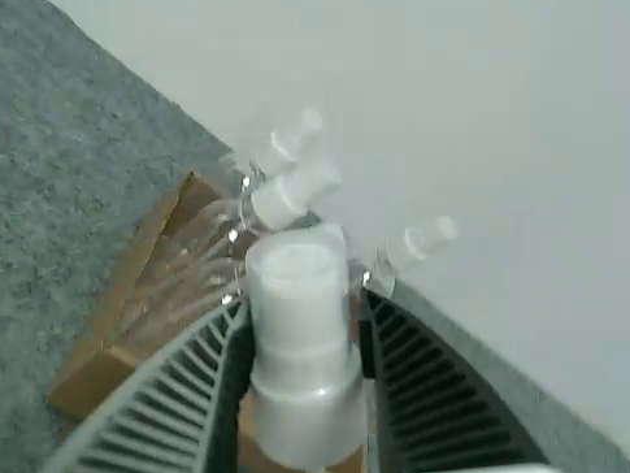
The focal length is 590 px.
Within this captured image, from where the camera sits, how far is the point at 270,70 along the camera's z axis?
47.8 centimetres

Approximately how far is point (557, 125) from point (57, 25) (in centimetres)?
39.8

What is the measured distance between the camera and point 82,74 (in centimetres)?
43.9

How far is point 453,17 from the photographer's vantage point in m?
0.434

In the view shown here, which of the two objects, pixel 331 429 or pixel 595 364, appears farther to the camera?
pixel 595 364

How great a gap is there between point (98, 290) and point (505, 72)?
13.18 inches

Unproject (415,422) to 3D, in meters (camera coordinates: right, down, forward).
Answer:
(0.016, 0.029, 0.091)

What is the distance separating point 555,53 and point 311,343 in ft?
1.321

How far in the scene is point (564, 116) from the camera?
0.469 metres

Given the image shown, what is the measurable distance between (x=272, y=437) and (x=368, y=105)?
1.279ft

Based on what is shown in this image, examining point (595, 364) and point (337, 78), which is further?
point (595, 364)

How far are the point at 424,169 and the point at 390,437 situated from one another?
44.0cm

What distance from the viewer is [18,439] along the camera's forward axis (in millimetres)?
262

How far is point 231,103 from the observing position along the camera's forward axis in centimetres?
49.8

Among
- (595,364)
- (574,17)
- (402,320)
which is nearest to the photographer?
(402,320)

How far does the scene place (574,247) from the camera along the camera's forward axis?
54.4cm

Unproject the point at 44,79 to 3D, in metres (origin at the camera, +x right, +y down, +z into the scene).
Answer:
(-0.184, -0.107, 0.411)

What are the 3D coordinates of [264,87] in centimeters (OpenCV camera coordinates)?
(-4.2, -12.3, 48.7)

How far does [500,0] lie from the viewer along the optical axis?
1.389 ft

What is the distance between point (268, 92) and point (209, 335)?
39.9 cm

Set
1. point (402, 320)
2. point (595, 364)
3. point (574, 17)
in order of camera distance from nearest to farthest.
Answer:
point (402, 320) → point (574, 17) → point (595, 364)

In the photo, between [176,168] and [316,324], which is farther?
[176,168]

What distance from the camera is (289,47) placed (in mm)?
465
